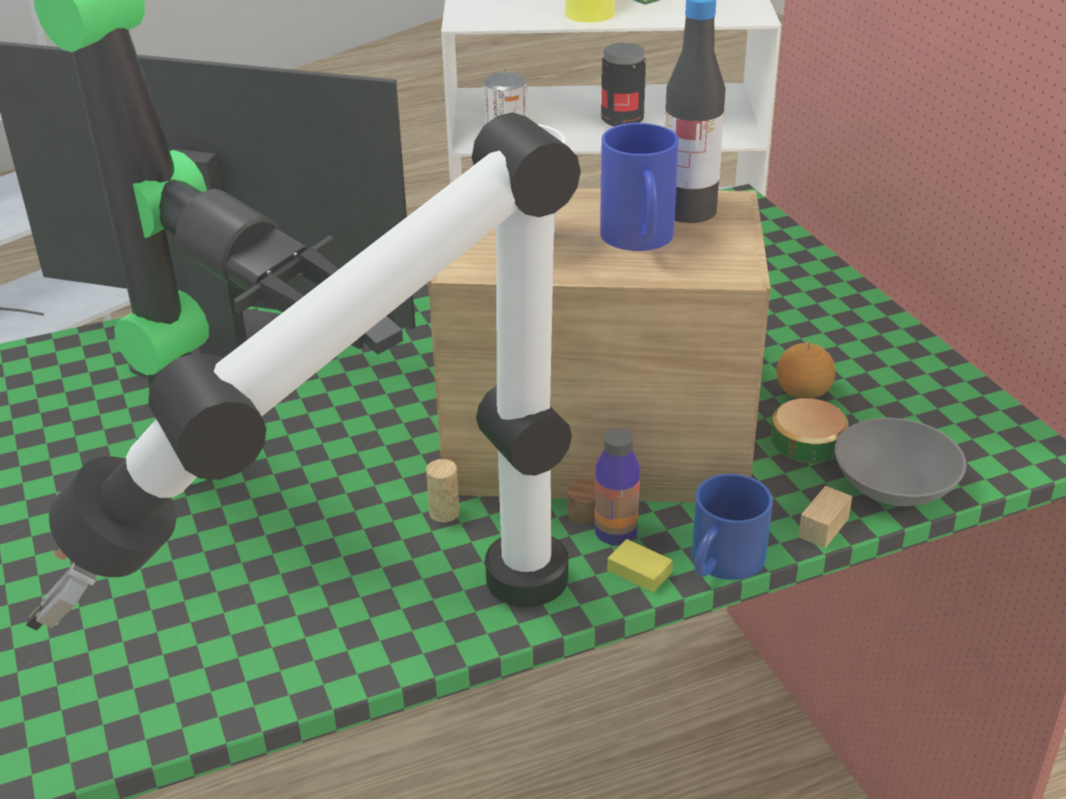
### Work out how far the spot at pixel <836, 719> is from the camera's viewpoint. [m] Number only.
2.33

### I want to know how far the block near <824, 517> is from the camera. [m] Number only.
1.39

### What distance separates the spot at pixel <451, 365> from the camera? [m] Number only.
1.38

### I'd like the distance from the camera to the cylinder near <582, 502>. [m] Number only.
1.42

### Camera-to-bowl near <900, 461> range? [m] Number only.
1.51

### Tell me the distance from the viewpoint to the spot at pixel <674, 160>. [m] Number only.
1.33

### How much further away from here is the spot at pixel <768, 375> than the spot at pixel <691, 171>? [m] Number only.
0.28

